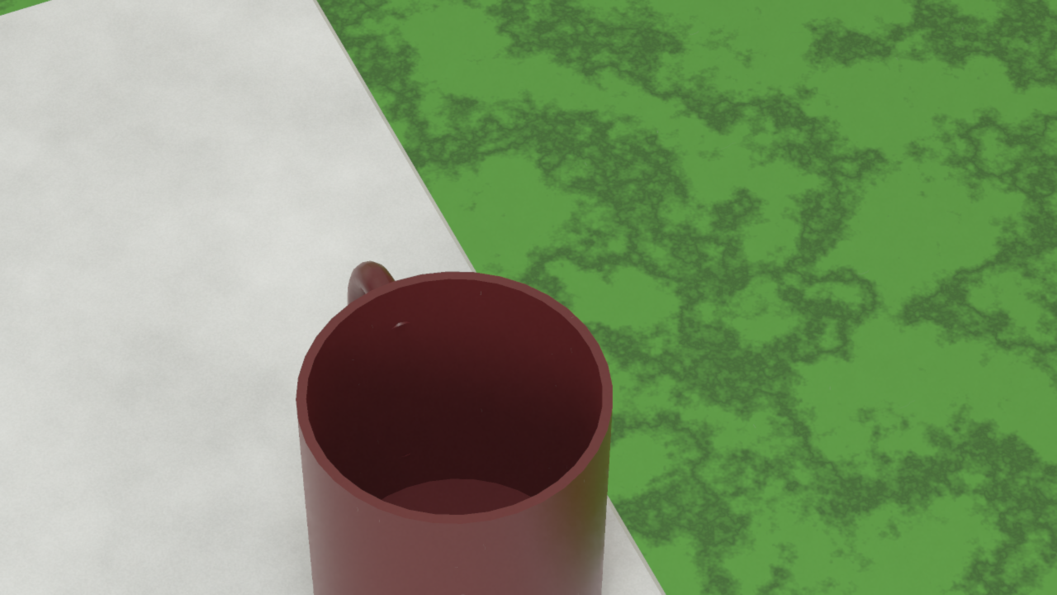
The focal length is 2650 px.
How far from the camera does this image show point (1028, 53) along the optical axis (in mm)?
2010

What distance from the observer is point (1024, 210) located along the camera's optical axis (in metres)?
1.909

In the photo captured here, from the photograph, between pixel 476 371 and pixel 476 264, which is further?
pixel 476 264

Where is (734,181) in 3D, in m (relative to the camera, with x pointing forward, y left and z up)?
(1.923, -0.149, 0.084)

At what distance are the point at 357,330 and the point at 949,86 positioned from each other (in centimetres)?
125.8

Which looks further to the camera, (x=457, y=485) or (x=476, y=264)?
(x=476, y=264)

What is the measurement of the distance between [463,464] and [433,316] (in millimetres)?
78

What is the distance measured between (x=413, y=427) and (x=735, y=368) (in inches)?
38.69

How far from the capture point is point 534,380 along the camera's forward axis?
82.2cm

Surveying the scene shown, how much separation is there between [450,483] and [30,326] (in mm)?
162

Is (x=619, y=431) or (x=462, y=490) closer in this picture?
(x=462, y=490)

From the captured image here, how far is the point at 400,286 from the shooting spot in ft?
2.602

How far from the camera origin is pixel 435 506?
34.14 inches

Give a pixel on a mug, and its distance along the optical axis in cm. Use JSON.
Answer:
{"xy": [454, 440], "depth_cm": 85.8}

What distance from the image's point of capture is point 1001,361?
1.821 metres

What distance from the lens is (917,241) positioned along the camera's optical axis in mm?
1889

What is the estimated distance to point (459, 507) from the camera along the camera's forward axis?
867 millimetres

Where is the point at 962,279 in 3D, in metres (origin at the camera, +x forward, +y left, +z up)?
(1.867, -0.305, 0.012)
